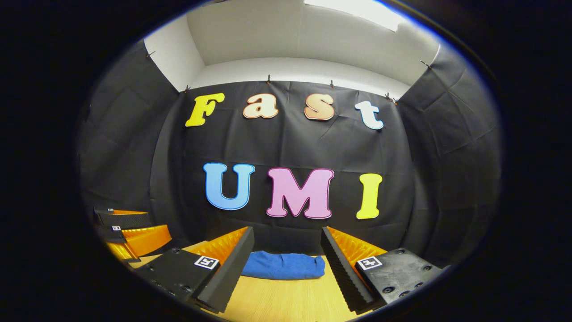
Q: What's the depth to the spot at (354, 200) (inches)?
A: 30.0 in
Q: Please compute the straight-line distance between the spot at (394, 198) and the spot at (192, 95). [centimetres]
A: 182.2 cm
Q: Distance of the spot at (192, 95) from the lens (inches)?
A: 34.7 in
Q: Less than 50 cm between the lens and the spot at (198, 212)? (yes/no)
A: No
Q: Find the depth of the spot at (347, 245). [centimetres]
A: 10.1 cm
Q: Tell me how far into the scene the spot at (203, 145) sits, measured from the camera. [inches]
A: 32.0 in
